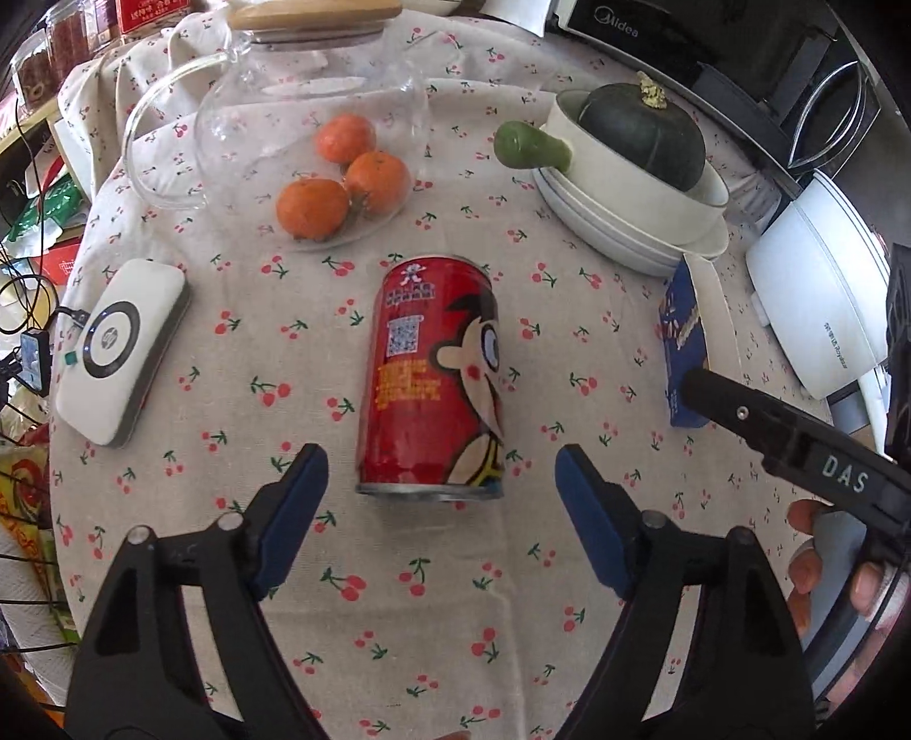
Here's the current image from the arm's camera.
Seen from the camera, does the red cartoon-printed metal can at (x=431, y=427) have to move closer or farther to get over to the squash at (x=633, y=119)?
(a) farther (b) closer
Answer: a
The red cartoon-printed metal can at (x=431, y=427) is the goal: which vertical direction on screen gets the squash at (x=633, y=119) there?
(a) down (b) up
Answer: a
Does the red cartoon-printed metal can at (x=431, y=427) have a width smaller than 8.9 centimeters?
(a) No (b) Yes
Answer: b
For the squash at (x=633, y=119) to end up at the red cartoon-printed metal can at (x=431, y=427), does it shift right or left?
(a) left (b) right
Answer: a
